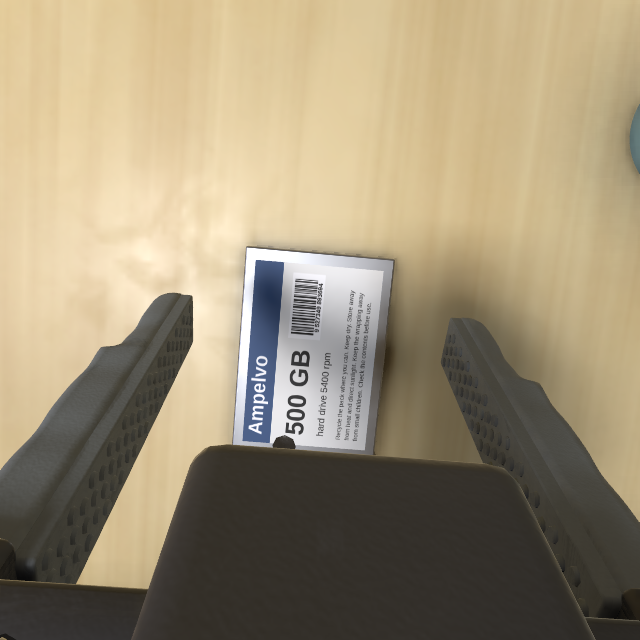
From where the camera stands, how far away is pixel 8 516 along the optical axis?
0.078 meters

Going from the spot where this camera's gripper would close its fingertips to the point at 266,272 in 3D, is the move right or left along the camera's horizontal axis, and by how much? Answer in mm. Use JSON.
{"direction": "left", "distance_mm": 25}

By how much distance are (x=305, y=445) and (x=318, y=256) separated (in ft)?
0.301

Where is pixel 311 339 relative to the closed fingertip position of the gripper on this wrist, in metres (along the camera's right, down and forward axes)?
(-0.004, 0.006, 0.081)

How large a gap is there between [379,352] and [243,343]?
65mm

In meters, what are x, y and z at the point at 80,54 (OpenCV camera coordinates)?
(-0.108, -0.119, 0.236)

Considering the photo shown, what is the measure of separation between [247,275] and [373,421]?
93 millimetres

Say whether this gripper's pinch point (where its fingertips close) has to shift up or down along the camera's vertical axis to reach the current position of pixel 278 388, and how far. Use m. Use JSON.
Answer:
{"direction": "down", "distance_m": 0.030}

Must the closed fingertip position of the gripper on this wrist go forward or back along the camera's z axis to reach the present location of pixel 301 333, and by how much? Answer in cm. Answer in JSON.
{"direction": "forward", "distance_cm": 8.0}

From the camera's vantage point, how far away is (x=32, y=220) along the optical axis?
0.806 feet

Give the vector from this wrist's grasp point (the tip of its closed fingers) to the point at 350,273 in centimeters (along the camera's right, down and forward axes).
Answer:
(1.4, -2.5, 7.7)

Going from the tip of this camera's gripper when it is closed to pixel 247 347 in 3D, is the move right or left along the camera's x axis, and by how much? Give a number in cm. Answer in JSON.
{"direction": "left", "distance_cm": 3.5}

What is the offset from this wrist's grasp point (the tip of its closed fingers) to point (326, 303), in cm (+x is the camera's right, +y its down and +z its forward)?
(0.3, -1.1, 7.9)

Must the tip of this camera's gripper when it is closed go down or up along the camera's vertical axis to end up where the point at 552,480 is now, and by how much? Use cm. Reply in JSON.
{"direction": "down", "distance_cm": 2.7}

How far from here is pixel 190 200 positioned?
0.246 m

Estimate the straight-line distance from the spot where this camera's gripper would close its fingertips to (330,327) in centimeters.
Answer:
8.0

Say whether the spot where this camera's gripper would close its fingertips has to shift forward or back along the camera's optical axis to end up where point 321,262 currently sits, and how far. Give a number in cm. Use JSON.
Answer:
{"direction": "forward", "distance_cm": 7.6}

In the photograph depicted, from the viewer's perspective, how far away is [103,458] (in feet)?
0.317

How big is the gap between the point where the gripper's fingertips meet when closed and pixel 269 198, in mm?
102

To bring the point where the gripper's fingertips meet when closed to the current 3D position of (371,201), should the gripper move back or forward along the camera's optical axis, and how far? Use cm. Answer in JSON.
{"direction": "forward", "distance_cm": 8.0}
